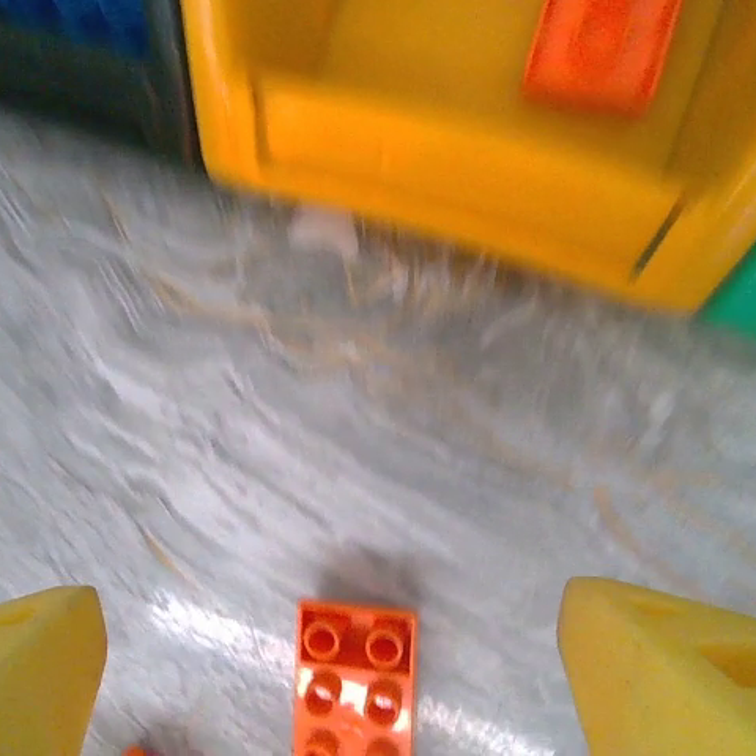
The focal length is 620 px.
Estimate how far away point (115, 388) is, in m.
0.19
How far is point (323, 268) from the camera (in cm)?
18.1
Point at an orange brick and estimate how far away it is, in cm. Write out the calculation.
Pixel: (355, 674)
Opposite edges: (296, 677), (413, 681)
Span in the image = √((413 - 296)² + (681 - 677)²) = 117 px
True span ≈ 3.0 cm
Depth = focal length · true span / span in the image = 620 · 3.0 / 117 = 15.9 cm
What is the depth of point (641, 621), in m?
0.07
